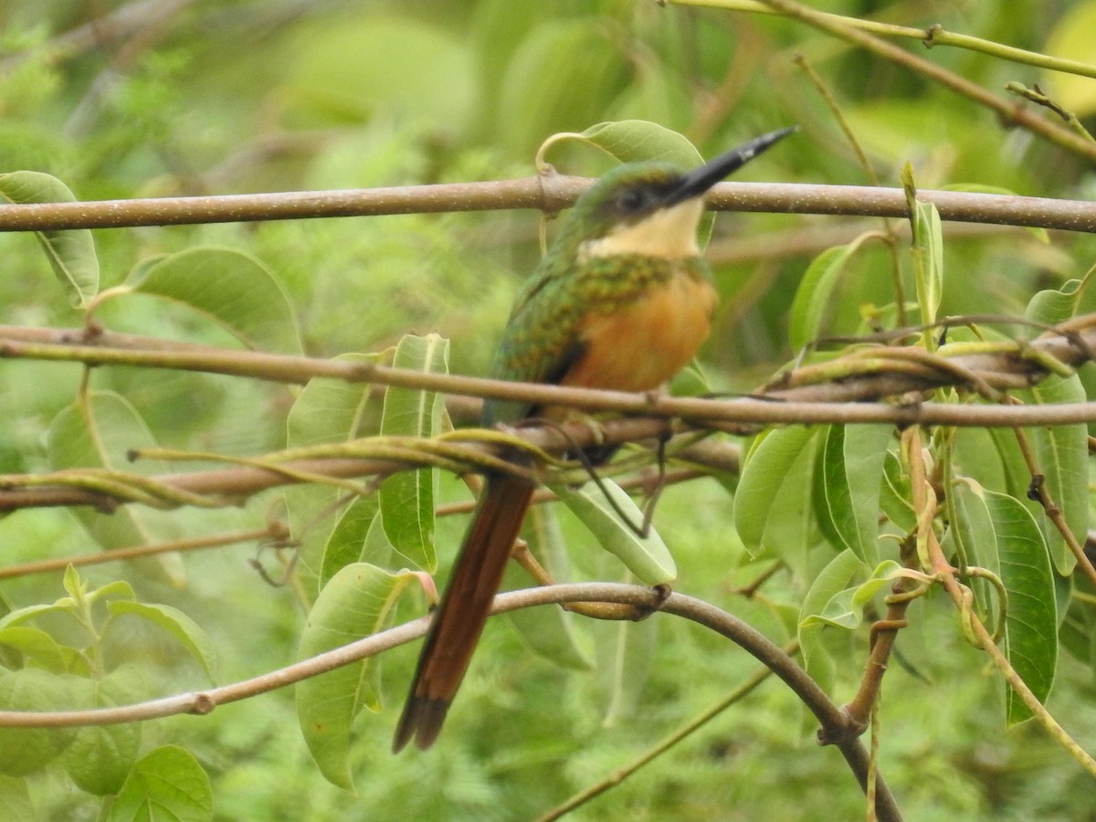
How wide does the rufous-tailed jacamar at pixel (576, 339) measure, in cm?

I'd say 4.9 centimetres.

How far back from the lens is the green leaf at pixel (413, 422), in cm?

Looks like 63.3 centimetres.

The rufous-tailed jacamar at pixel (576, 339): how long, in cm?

It's 22.4 centimetres long.

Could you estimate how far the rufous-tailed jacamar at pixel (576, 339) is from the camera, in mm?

I'd estimate 652 millimetres.

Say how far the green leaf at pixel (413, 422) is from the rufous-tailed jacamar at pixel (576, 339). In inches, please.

Best guess: 2.3 inches.

